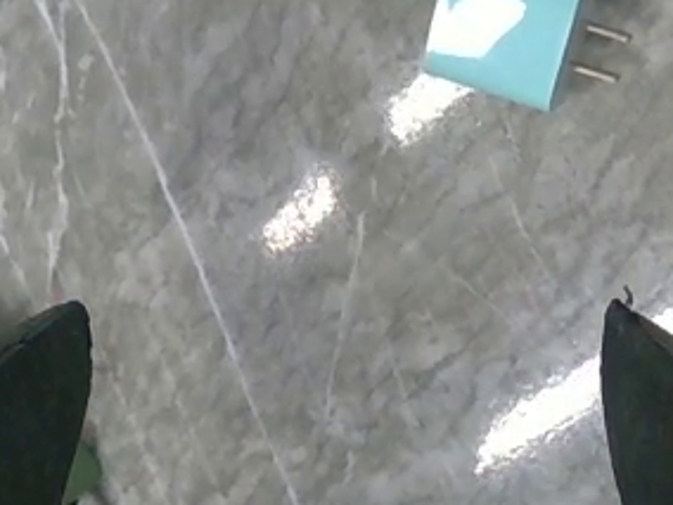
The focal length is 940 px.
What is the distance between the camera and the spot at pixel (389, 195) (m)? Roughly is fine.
~0.34 m.
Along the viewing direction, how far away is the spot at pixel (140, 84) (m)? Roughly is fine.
~0.38 m.
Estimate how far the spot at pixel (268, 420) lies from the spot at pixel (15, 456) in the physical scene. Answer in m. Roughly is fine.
~0.29 m.
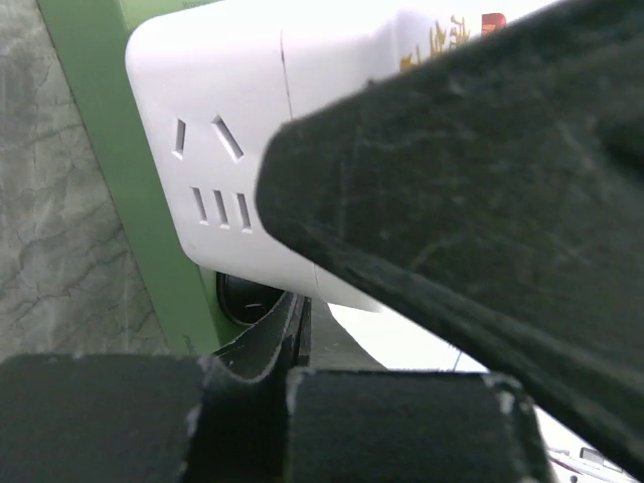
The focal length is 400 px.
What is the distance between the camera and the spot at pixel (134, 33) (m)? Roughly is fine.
~0.08 m.
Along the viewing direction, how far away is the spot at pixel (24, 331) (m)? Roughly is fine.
~0.10 m.
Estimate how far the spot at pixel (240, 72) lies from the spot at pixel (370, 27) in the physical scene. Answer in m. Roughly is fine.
~0.02 m.
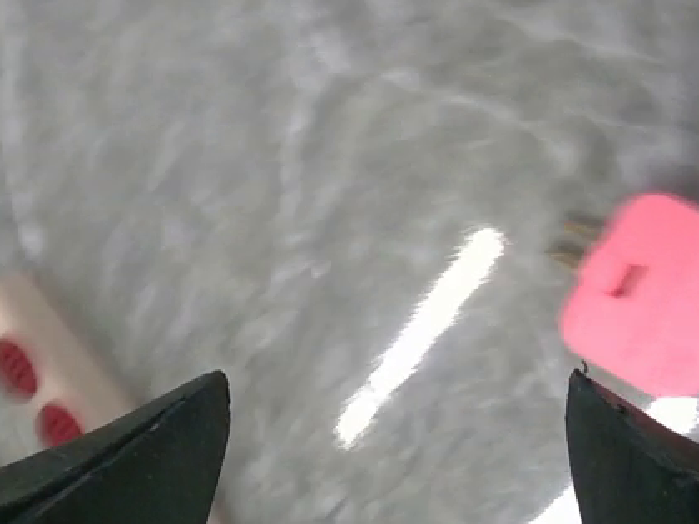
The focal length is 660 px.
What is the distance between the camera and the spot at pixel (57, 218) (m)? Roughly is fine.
~0.37 m.
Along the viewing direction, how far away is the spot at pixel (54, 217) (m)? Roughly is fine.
~0.37 m.
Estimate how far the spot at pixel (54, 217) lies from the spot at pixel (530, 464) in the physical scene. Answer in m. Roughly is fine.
~0.28 m.
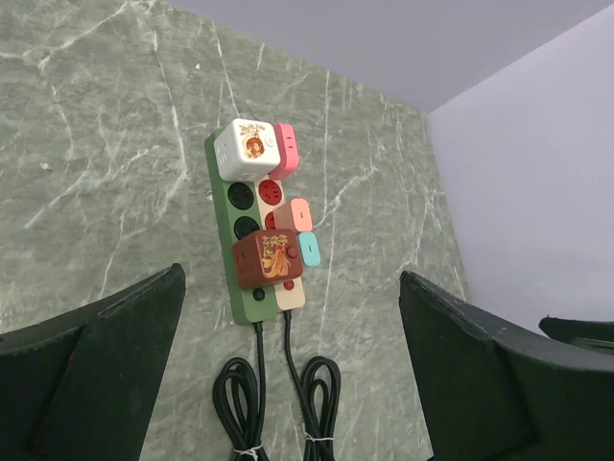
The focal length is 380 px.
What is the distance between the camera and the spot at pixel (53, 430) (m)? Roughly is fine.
~0.07 m.
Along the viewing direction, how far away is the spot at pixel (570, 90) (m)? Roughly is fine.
~0.72 m.
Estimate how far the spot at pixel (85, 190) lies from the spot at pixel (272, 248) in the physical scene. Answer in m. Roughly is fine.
~0.20 m.
